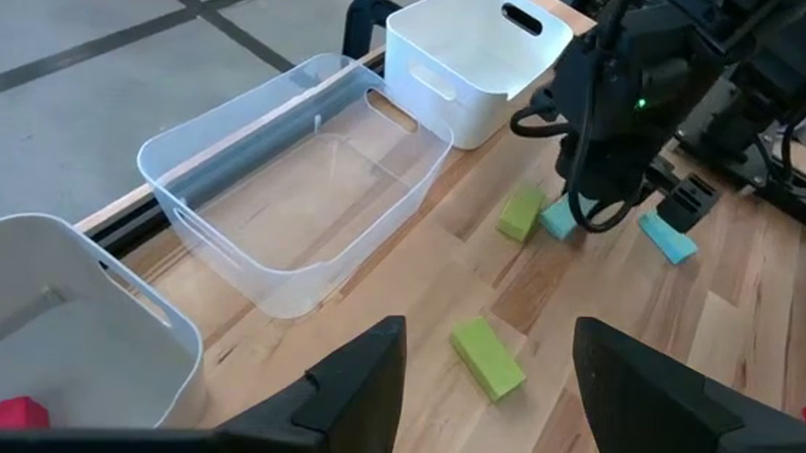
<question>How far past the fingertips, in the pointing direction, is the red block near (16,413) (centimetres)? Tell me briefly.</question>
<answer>Close to 10.4 centimetres.</answer>
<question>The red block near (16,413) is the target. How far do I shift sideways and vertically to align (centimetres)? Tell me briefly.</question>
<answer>Slide 24.1 centimetres left and 10.4 centimetres down.</answer>
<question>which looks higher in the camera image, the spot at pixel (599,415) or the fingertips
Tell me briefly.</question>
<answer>The fingertips are higher in the camera image.</answer>
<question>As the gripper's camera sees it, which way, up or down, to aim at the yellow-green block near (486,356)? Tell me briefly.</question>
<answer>That's a move down.</answer>
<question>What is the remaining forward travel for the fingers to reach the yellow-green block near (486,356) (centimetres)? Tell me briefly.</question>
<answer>I'd say 20.4 centimetres.</answer>
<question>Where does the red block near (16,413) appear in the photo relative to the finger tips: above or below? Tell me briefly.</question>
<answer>In the photo, the red block near (16,413) is below the finger tips.</answer>
